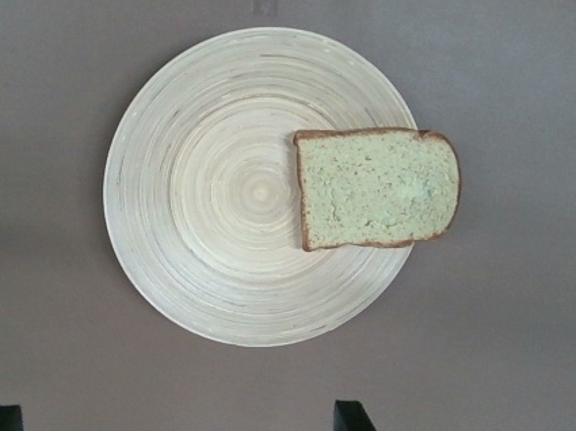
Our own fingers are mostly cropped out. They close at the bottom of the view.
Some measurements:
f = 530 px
| planar fingertip move to the bread located at column 380, row 187 | 16.1 centimetres right; 5.9 centimetres up. |
| up-down alignment to the plate located at column 202, row 195, tool frame | 5.0 centimetres up. |
| the bread located at column 380, row 187 forward distance from tips along the tool axis | 32.0 centimetres. |
| end effector approach distance the plate located at column 202, row 195 | 35.3 centimetres. |
